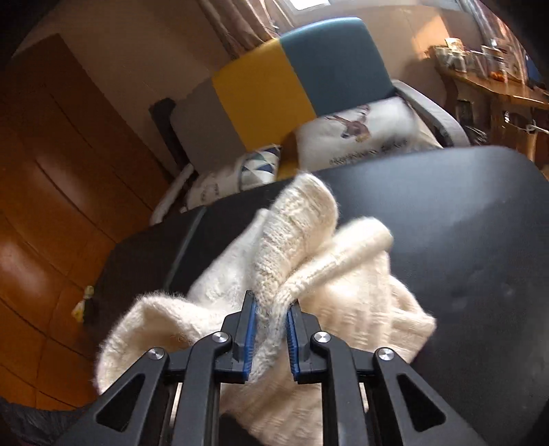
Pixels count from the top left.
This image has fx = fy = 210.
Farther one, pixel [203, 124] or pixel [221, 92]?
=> Pixel [203, 124] is further.
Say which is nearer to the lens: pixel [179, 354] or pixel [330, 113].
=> Pretty sure it's pixel [179, 354].
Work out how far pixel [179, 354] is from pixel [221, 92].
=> Roughly 1084 millimeters in a straight line.
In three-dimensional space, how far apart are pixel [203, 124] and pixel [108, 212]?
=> Somewhere around 854 millimeters.
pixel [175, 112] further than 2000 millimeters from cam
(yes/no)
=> No
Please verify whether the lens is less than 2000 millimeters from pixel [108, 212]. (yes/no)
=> Yes
